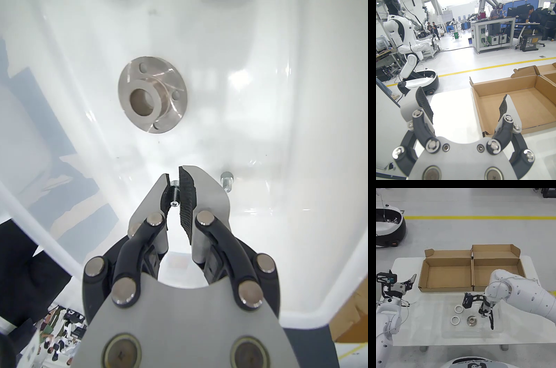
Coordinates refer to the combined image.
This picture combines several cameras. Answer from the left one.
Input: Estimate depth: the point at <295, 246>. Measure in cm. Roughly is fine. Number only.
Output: 20
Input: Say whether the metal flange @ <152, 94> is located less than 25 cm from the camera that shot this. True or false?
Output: true
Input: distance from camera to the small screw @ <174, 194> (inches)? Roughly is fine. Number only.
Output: 5
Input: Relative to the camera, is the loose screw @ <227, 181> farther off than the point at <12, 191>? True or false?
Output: true
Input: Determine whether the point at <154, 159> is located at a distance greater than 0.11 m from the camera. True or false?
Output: true
